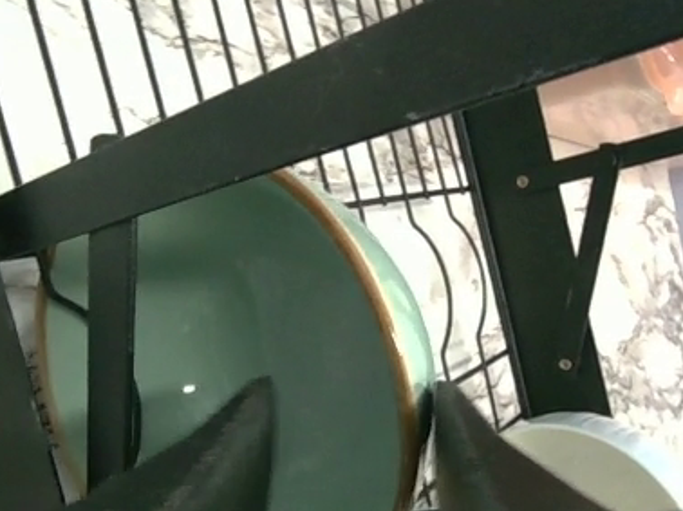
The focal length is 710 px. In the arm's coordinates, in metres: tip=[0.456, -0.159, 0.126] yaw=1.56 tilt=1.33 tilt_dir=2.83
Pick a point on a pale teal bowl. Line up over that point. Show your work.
Pale teal bowl: pixel (255, 354)
Spot straight below the gripper: (150, 427)
Gap right in the picture ≈ 0.011 m
Gap up in the picture ≈ 0.018 m
Picture right, in the arm's axes = (cos(yaw), sin(yaw)) = (cos(1.56), sin(1.56)) = (0.011, 1.000)
Picture up, in the arm's axes = (-sin(yaw), cos(yaw)) = (-1.000, 0.011)
Move = gap right × picture right + gap up × picture up = 0.011 × (0.011, 1.000) + 0.018 × (-1.000, 0.011) = (-0.018, 0.011) m
Target = tip + move = (0.456, -0.159) + (-0.018, 0.011) = (0.438, -0.148) m
Distance to move = √((-0.018)² + 0.011²) = 0.021 m
Lined up to begin with (within 0.02 m)? 0.021 ≥ 0.02, so no
